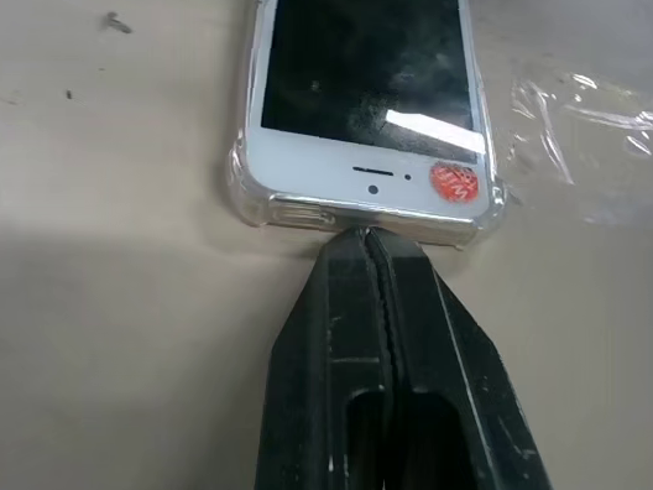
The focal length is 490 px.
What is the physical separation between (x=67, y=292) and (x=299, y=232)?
0.047 metres

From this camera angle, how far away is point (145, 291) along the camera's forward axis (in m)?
0.092

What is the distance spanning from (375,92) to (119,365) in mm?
81

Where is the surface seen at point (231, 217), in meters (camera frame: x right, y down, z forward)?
(-0.020, -0.006, 0.103)

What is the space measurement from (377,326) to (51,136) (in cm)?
8.1

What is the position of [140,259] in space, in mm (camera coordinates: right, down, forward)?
(-36, 3, 94)

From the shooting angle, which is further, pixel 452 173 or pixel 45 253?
pixel 452 173

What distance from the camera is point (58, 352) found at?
3.31 inches

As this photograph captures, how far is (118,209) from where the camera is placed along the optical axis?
98 mm

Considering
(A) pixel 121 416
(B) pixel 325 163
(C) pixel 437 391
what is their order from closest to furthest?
(C) pixel 437 391
(A) pixel 121 416
(B) pixel 325 163

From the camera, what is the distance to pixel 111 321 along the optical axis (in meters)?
0.088

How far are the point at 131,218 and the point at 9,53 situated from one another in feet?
0.169

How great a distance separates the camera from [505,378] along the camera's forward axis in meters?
0.062

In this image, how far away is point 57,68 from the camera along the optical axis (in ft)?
0.354

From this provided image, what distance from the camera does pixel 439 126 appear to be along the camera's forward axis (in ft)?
0.380

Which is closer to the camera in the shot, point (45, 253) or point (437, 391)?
point (437, 391)

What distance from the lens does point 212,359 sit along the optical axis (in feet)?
0.290

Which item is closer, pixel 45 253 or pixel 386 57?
pixel 45 253

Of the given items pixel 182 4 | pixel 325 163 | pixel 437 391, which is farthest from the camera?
pixel 182 4

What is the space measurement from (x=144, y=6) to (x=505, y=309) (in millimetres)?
117

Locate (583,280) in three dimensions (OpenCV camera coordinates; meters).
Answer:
(0.062, 0.008, 0.117)

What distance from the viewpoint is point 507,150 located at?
0.433ft
